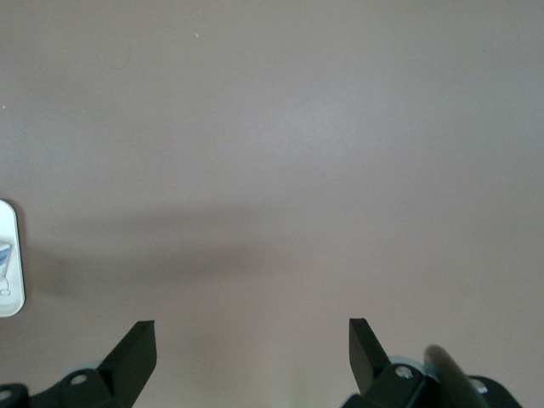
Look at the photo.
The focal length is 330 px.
How much is the distance from the spot at (141, 31) to the spot at (434, 338) (centimetres)?
79.3 cm.
How much distance separates the camera from the spot at (10, 229) (centimetres)?
58.5 cm.
Depth of the spot at (141, 31) from the viewer (centimetres)?
55.4 cm.
What depth would a depth sensor at the camera report for the spot at (161, 187) (centimetres)?
59.4 cm.
I want to know how far the spot at (336, 96) is from the camera. Give it in centimetres.
58.0 cm.
Find the depth of the spot at (434, 338). Give it in centimetres.
65.4 cm.
How far is the spot at (216, 99) from where the picture was taken (centimetres)?
57.5 cm.
Estimate the distance from the camera to the spot at (514, 349). Give it in centimetres.
66.3 cm.
